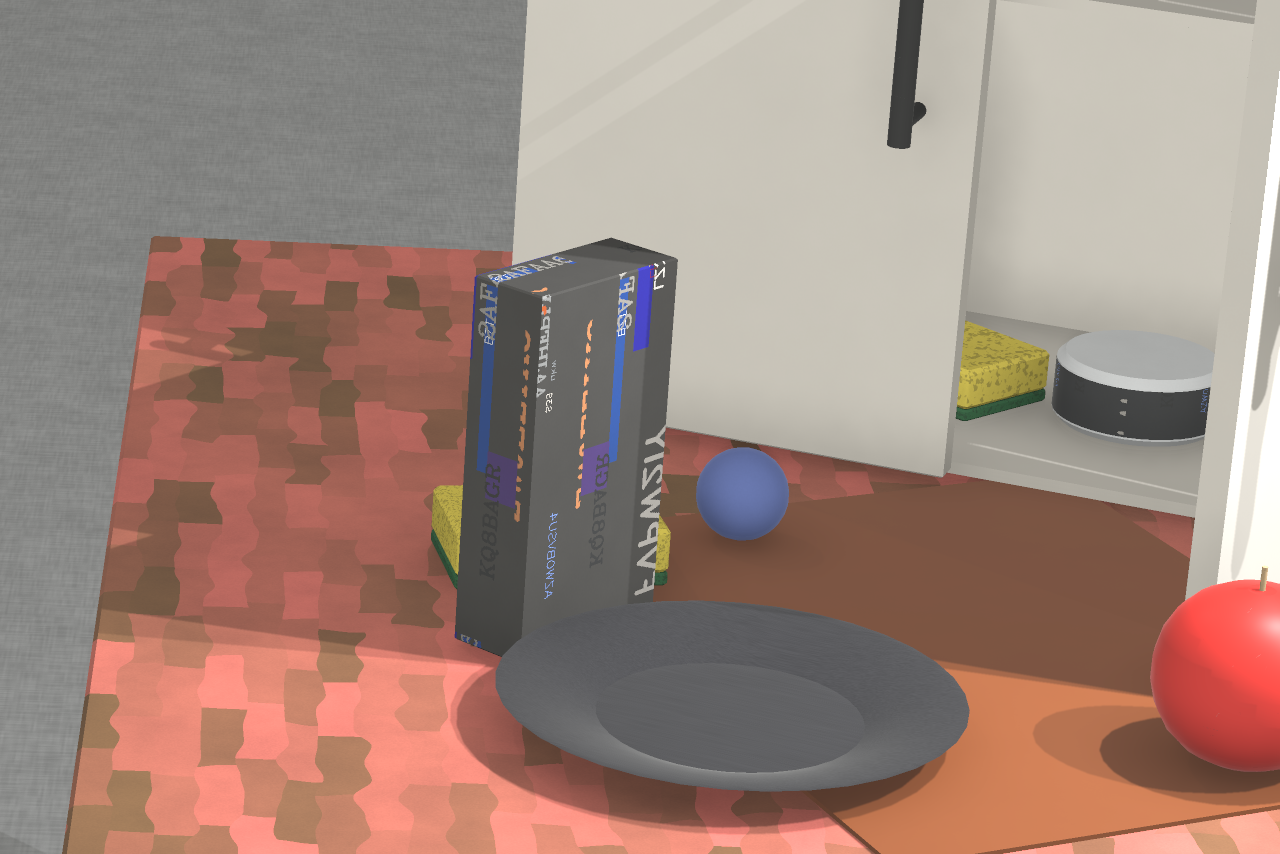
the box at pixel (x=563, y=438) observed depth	1.7 meters
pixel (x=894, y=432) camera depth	2.0 meters
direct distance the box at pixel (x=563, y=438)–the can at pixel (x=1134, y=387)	0.4 meters
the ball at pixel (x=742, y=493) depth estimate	1.9 meters
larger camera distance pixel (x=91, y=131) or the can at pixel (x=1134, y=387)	Pixel (x=91, y=131)
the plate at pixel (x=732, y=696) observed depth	1.7 meters
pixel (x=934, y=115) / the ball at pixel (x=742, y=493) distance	0.2 meters
